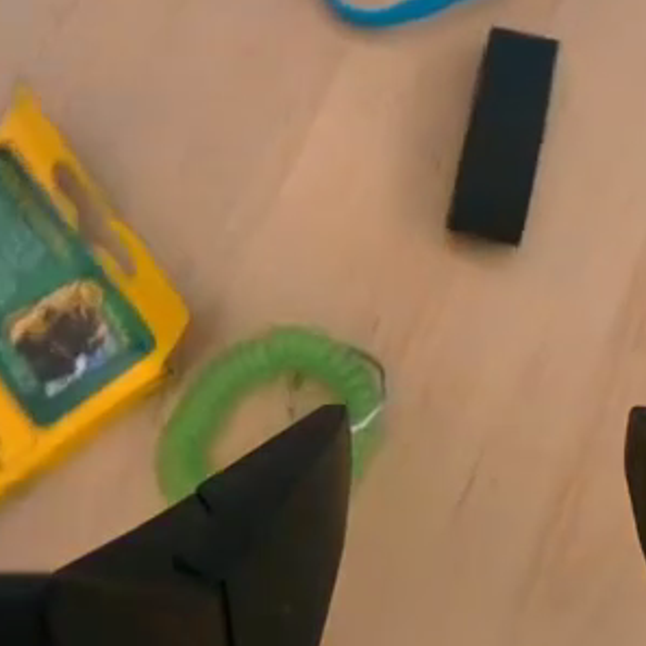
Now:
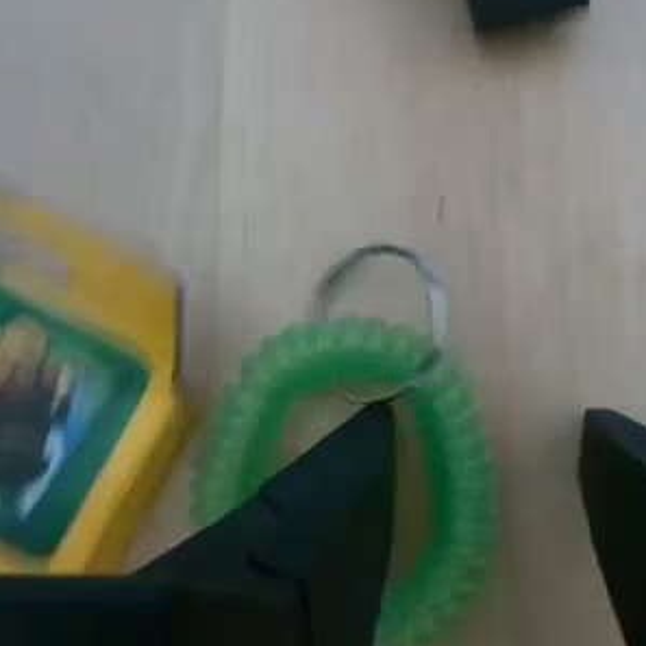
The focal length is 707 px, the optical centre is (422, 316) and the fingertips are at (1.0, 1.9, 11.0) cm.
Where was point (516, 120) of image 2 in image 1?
[446, 292]
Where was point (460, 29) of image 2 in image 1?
[439, 221]
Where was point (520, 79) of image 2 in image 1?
[460, 269]
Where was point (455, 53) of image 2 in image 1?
[432, 233]
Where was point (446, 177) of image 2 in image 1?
[387, 306]
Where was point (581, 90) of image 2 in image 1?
[494, 294]
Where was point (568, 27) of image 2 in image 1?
[501, 252]
